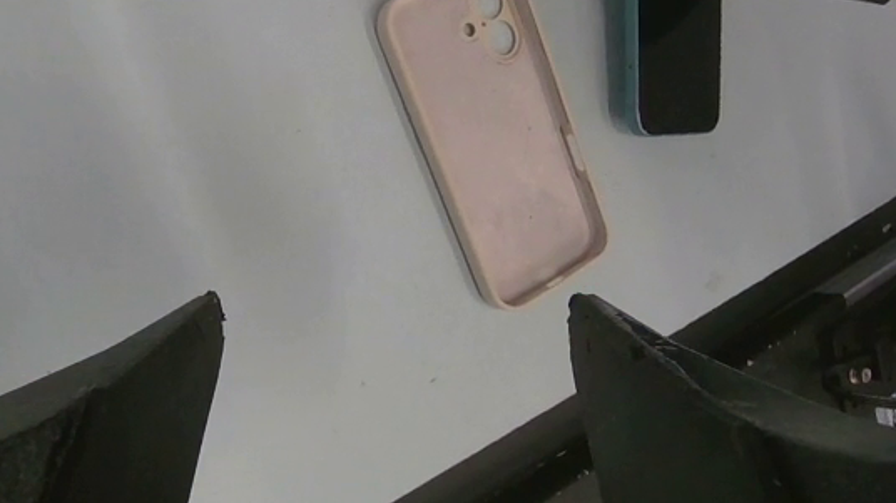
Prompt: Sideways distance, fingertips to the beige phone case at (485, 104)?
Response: Probably 4.2 cm right.

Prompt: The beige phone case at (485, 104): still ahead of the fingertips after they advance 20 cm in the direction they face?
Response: no

